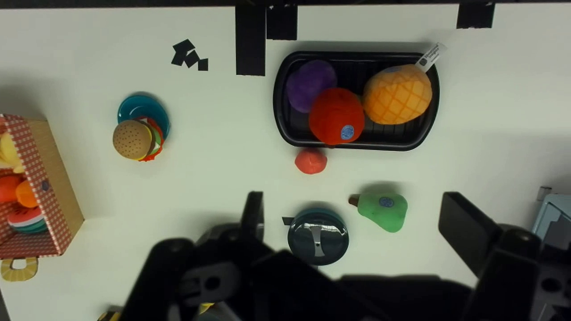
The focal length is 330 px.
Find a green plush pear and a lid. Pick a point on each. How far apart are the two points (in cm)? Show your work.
Green plush pear: pixel (383, 207), depth: about 54.1 cm
Lid: pixel (318, 235), depth: about 59.8 cm
Offset across the image: about 11.8 cm
Depth offset = 59.8 - 54.1 = 5.7 cm
Straight-line distance = sqrt(offset across the image^2 + depth offset^2) = sqrt(11.8^2 + 5.7^2) = 13.1 cm
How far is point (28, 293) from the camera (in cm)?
78.9
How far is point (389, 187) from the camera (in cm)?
58.5
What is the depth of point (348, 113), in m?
0.45
